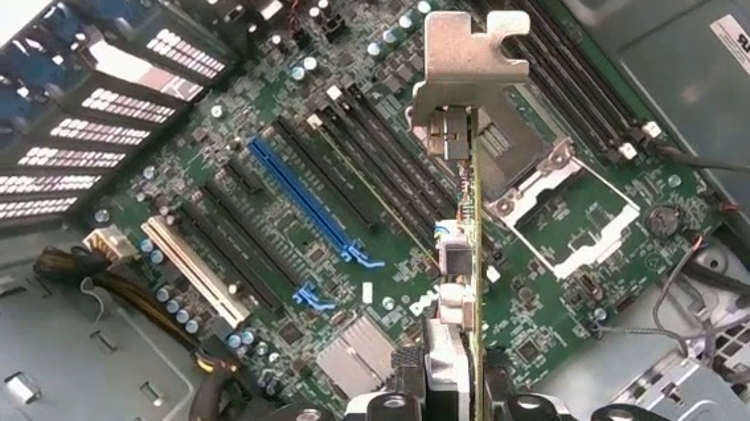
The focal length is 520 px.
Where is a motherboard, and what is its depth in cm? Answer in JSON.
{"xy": [281, 216], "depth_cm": 33.7}
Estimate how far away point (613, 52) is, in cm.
32.8
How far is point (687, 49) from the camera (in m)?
0.267
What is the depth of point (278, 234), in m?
0.337
